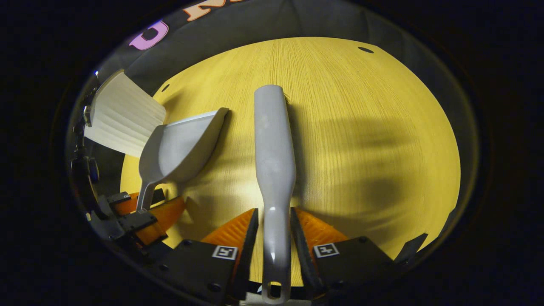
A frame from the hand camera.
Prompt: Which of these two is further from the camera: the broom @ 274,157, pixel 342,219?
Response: Pixel 342,219.

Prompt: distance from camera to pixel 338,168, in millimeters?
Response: Approximately 166 millimeters.

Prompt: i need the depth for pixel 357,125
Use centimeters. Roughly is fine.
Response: Approximately 17 centimeters.

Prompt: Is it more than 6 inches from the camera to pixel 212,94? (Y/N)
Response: Y.

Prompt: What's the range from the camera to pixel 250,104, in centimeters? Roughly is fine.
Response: Approximately 23 centimeters.

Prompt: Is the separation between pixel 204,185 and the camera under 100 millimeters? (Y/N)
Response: N.

